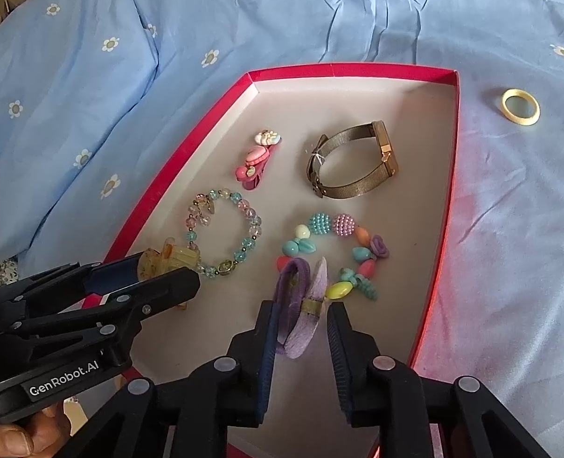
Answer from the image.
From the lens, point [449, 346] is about 10.4 cm away.
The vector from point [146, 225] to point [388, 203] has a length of 18.3 cm.
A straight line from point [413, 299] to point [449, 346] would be 3.0 cm long.
